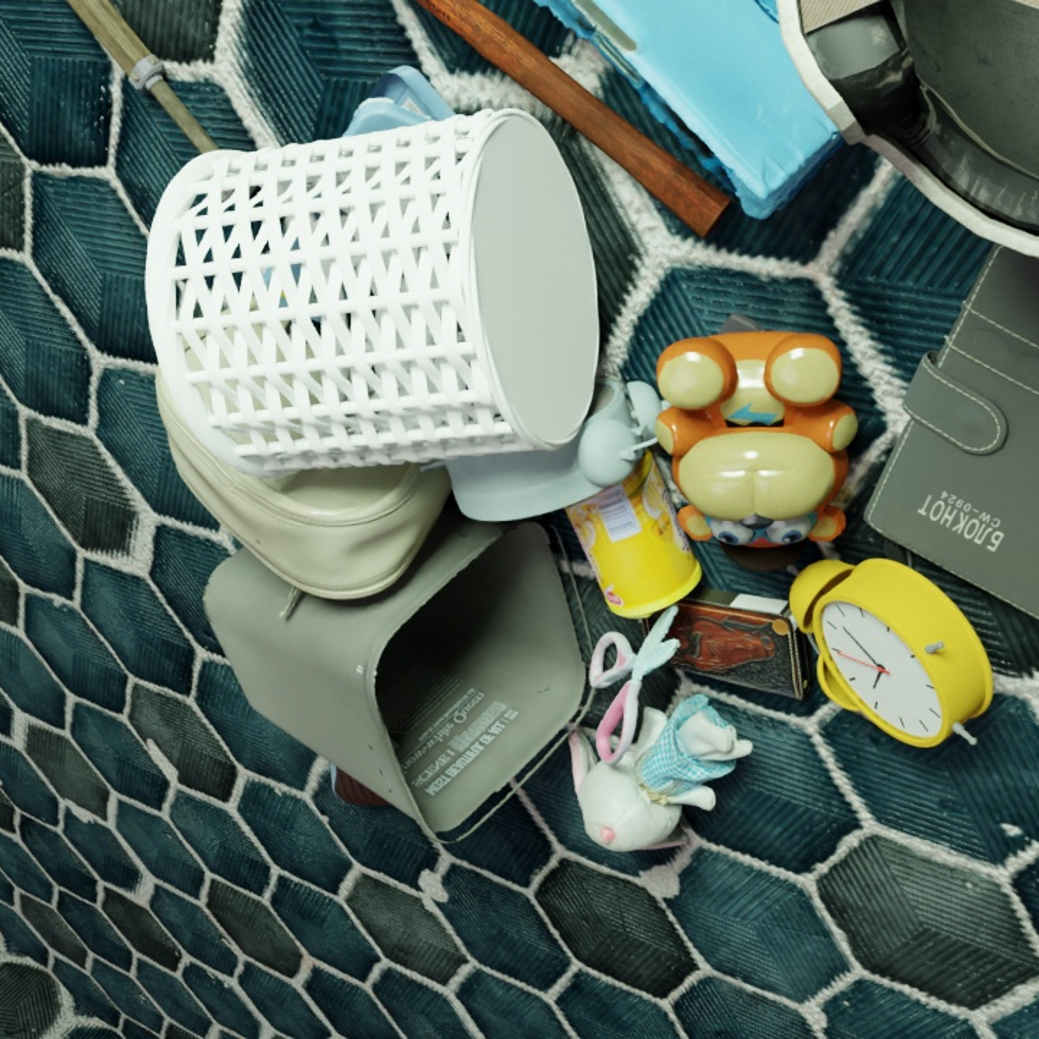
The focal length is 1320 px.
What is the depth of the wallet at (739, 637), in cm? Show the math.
Edge pixels: (671, 626), (804, 657)
Real size ≈ 9.5 cm
Size in pixels = sqrt((804 - 671)^2 + (657 - 626)^2) = 137 px
Depth = focal length * real size / size in pixels = 1320 * 9.5 / 137 = 91.5 cm
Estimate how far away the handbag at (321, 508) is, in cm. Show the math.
Edge pixels: (155, 394), (450, 494)
Real size ≈ 21.5 cm
Size in pixels = sqrt((450 - 155)^2 + (494 - 394)^2) = 311 px
Depth = focal length * real size / size in pixels = 1320 * 21.5 / 311 = 91.3 cm
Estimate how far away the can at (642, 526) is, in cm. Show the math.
Edge pixels: (610, 487), (665, 609)
Real size ≈ 8.8 cm
Size in pixels = sqrt((665 - 610)^2 + (609 - 487)^2) = 134 px
Depth = focal length * real size / size in pixels = 1320 * 8.8 / 134 = 86.7 cm
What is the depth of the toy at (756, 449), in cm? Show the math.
Edge pixels: (759, 331), (761, 569)
Real size ≈ 13.6 cm
Size in pixels = sqrt((761 - 759)^2 + (569 - 331)^2) = 238 px
Depth = focal length * real size / size in pixels = 1320 * 13.6 / 238 = 75.4 cm
